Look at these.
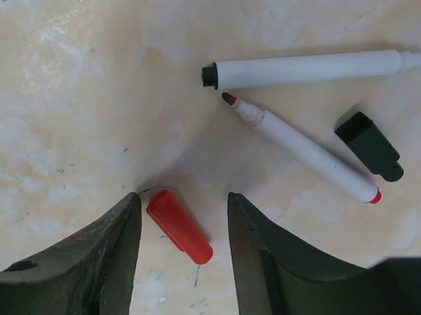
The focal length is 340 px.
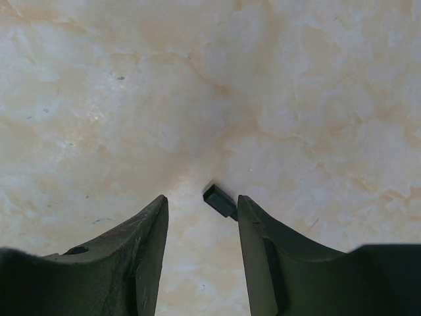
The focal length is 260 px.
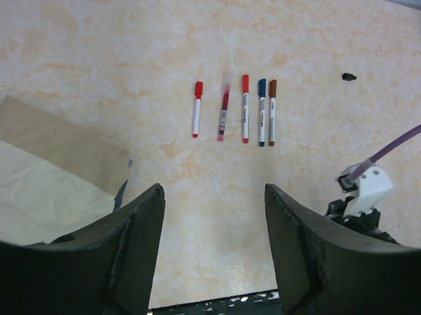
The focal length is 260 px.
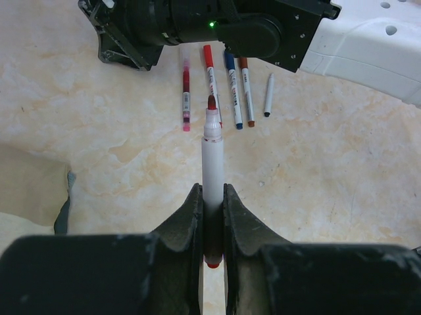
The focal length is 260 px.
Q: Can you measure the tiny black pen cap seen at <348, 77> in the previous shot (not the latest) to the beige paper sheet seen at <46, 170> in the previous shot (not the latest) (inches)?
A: Just about 24.9 inches.
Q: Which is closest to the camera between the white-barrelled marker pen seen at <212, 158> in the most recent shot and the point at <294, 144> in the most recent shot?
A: Closer: the white-barrelled marker pen seen at <212, 158> in the most recent shot
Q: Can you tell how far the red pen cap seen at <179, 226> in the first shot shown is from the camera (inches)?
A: I'd say 5.9 inches.
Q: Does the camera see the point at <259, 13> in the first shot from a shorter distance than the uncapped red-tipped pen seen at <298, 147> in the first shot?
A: yep
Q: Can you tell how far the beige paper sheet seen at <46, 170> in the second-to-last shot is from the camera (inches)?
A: Approximately 13.5 inches.
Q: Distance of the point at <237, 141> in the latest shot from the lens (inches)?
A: About 15.5 inches from the camera.
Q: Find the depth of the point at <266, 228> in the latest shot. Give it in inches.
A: 3.3 inches or so.
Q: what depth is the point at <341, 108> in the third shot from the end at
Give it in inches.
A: Maybe 7.6 inches.
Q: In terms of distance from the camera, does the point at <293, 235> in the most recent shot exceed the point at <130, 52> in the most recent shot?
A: yep
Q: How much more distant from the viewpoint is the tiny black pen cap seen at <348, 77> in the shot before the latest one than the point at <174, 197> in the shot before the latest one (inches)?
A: Around 6.9 inches deeper.
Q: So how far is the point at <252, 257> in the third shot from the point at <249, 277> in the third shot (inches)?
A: They're about 1.3 inches apart.
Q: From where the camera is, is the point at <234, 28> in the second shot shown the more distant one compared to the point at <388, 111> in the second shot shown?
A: nope
